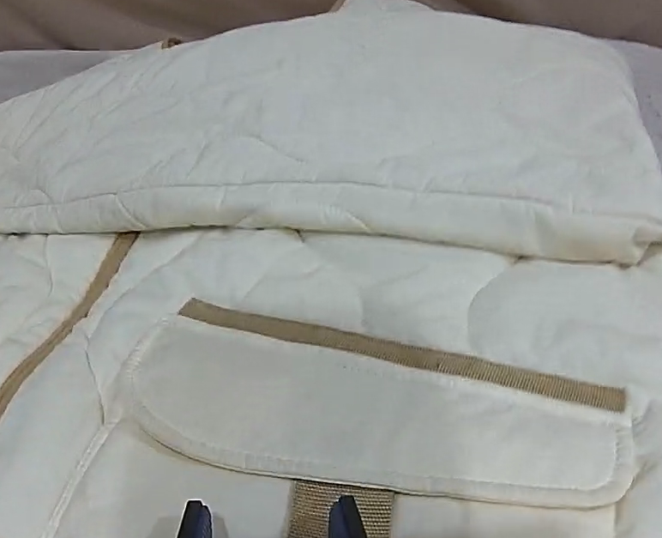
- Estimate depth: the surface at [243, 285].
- 203 millimeters.
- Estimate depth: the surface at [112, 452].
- 140 millimeters.
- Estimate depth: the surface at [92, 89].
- 372 millimeters.
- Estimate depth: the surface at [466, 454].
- 130 millimeters.
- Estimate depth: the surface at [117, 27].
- 482 millimeters.
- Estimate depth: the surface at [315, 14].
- 448 millimeters.
